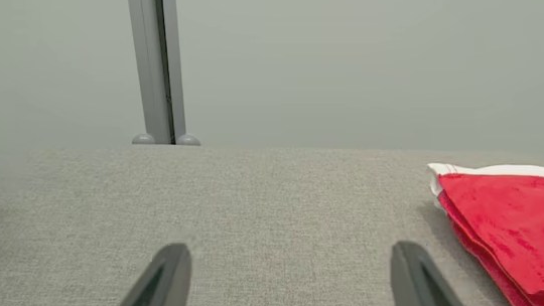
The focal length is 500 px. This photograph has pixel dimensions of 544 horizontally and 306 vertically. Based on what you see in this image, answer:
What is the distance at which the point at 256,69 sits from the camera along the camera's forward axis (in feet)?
2.578

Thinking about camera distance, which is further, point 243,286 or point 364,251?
point 364,251

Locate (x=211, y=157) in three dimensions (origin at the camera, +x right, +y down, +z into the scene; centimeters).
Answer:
(-5.4, 0.5, 44.6)

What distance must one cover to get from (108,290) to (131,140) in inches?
23.63

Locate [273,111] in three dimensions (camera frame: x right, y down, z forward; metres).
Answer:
(0.002, -0.065, 0.814)

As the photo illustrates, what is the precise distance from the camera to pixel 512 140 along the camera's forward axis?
2.708 feet

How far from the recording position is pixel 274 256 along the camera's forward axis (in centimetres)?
29.8

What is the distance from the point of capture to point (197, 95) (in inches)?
31.68

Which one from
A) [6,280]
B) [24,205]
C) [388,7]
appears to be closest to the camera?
[6,280]

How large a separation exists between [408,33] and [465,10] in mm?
86

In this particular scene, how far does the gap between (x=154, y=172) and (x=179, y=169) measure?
22 mm

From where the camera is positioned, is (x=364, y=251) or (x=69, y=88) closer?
(x=364, y=251)

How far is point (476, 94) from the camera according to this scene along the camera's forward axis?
79.7 cm

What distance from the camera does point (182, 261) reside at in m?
0.098

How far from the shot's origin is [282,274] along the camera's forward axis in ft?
0.921

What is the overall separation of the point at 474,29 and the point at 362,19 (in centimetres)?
16.9

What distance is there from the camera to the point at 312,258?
297 mm

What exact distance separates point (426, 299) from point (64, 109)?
2.681ft

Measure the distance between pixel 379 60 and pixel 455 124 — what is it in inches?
6.68

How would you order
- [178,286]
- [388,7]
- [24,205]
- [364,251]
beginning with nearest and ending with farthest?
[178,286], [364,251], [24,205], [388,7]

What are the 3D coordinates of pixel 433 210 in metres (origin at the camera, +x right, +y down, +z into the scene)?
(0.118, 0.042, 0.360)

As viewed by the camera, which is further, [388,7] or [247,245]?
[388,7]

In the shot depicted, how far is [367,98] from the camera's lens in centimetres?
80.3
